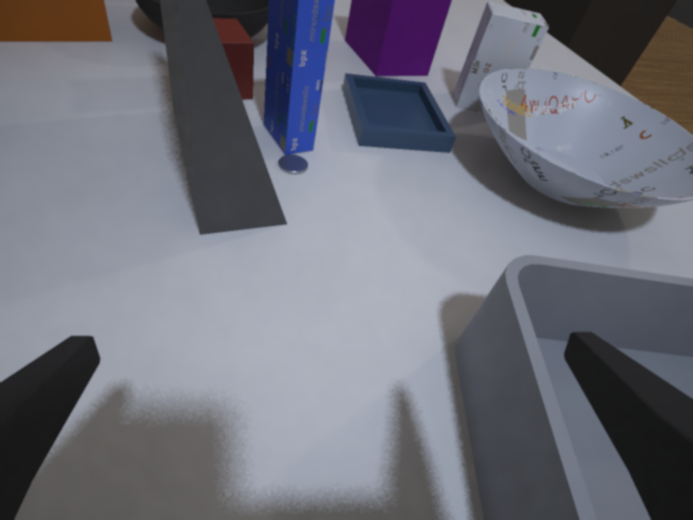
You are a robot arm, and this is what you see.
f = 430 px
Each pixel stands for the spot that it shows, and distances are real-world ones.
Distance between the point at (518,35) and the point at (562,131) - 86 millimeters
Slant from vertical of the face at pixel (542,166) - 37 deg
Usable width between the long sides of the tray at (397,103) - 61 millimeters
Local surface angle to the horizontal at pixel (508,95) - 45 deg
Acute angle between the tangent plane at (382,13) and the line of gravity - 0 deg
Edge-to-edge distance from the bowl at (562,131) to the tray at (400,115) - 24 millimeters
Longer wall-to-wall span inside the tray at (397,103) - 76 millimeters
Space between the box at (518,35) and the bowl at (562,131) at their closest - 5 millimeters
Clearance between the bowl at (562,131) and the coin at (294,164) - 122 millimeters
